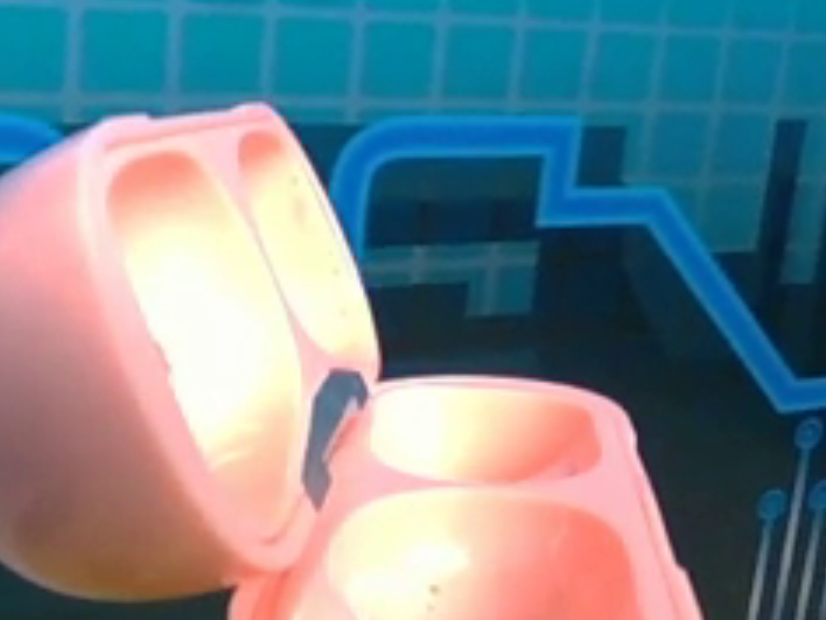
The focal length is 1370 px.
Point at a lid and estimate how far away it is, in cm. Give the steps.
Position in the image: (141, 341)
Endpoints: (65, 143), (212, 585)
Size in pixels = sqrt((212 - 65)**2 + (585 - 143)**2) = 466 px
Real size ~ 2.2 cm
Depth = focal length * real size / size in pixels = 1370 * 2.2 / 466 = 6.5 cm
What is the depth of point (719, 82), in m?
0.64
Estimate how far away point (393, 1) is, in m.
0.55
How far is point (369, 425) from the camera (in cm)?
8.5
